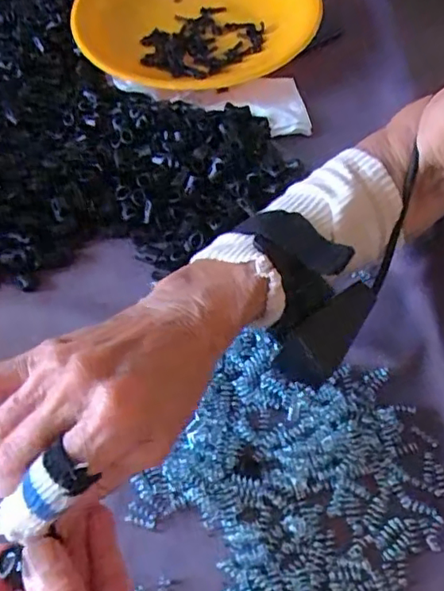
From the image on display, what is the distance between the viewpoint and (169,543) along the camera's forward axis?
0.334 meters

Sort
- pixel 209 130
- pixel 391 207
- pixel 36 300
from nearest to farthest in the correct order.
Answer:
pixel 391 207 < pixel 36 300 < pixel 209 130

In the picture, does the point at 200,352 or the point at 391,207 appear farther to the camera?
the point at 391,207

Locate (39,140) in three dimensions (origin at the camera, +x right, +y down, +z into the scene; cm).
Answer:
(-15.3, -13.0, 47.6)

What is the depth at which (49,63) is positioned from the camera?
1.827ft

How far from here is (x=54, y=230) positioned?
0.441 meters

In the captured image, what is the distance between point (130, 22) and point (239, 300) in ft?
1.389

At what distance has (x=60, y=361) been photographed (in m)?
0.256

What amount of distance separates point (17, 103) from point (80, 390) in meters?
0.353

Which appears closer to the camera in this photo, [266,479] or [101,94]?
[266,479]

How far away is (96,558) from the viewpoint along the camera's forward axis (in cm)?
27.7

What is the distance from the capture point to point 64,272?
434 mm

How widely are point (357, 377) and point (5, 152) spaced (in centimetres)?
31.6

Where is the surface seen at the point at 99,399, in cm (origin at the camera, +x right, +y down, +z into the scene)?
(-5.0, 4.2, 23.9)

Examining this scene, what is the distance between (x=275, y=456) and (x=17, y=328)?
0.649 feet

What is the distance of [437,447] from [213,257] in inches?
6.96

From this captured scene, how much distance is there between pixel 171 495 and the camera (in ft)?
1.122

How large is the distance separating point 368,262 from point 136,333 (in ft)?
0.525

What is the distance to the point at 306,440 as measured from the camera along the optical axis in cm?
35.7

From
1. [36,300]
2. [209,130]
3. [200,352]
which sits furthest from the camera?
[209,130]

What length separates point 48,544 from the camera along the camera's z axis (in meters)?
0.248

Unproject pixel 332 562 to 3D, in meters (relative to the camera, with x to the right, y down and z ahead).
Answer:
(0.058, 0.141, 0.324)

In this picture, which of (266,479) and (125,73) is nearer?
(266,479)
